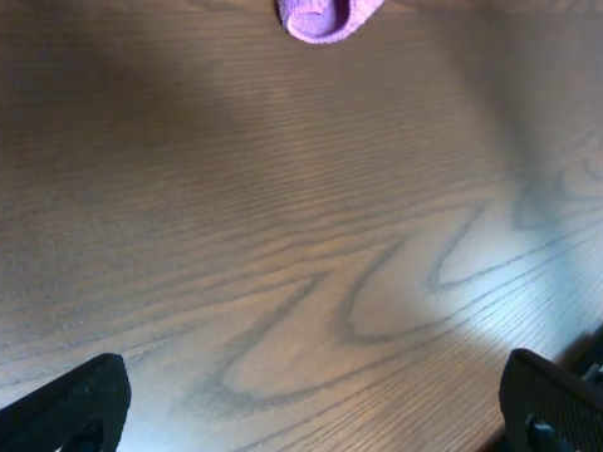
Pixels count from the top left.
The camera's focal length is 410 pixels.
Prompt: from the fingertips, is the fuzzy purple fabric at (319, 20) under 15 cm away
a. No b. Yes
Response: a

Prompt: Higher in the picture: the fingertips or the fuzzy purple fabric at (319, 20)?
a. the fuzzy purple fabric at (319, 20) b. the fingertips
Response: a

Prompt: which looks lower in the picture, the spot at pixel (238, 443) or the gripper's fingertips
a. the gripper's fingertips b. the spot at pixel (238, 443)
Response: b

